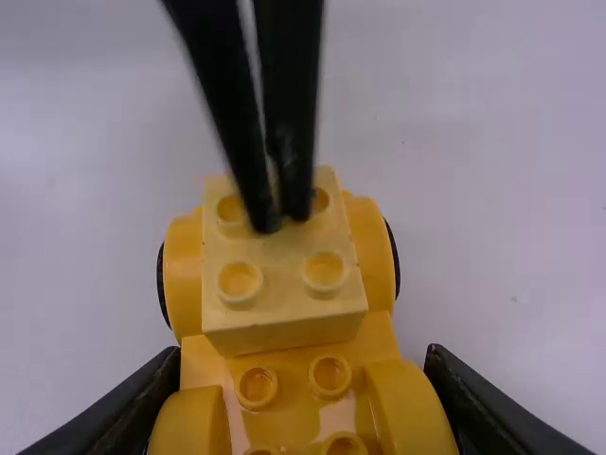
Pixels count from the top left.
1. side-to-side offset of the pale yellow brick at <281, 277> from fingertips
Roughly 5 mm to the left for the pale yellow brick at <281, 277>.
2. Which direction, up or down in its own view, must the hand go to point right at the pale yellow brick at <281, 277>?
Head up to aim at the pale yellow brick at <281, 277>.
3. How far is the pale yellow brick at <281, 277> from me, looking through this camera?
Around 74 mm.
